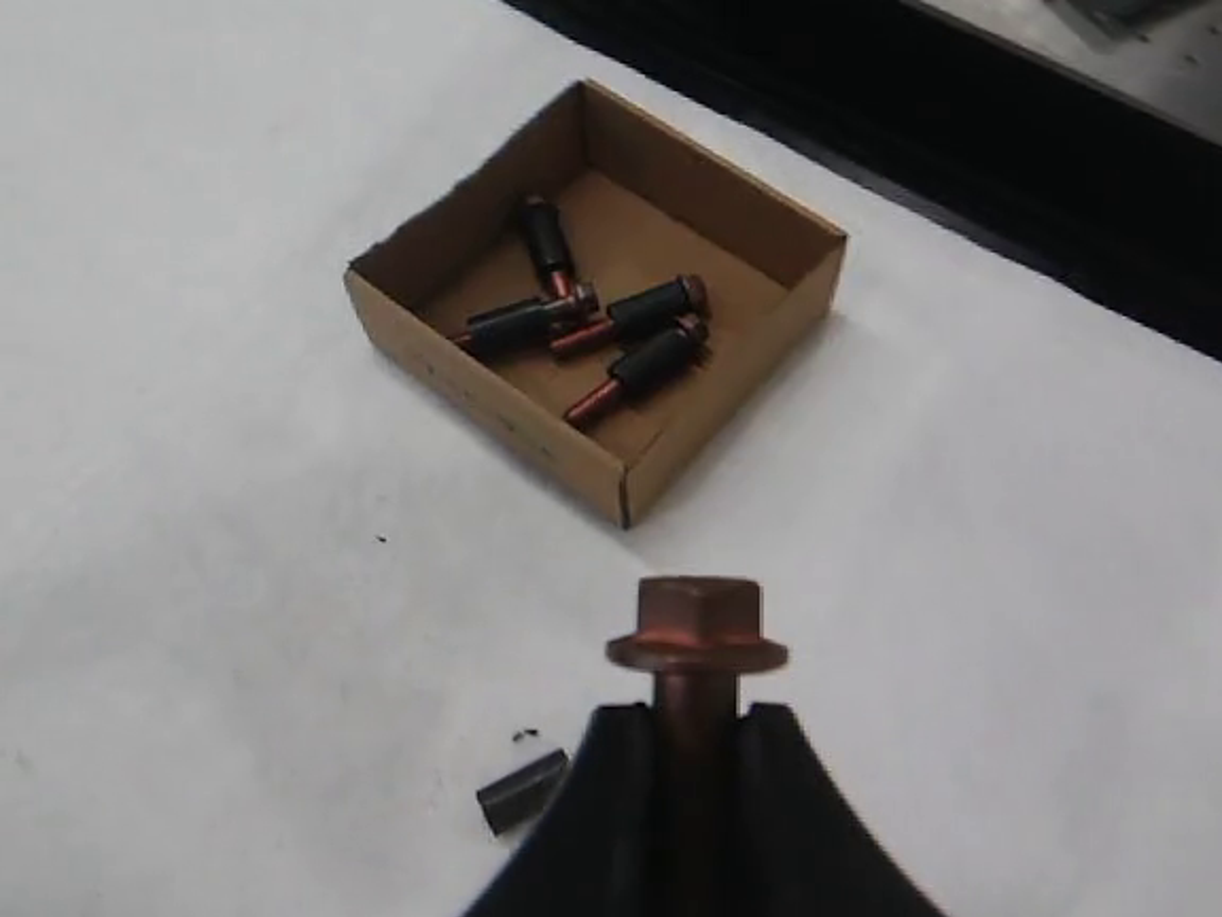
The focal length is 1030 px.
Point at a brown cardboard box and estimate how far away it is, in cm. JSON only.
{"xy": [484, 376], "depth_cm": 40.2}
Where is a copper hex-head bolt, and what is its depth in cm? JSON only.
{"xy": [699, 639], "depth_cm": 10.8}
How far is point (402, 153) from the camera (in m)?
0.515
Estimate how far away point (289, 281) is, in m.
0.479
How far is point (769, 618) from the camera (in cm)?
41.1
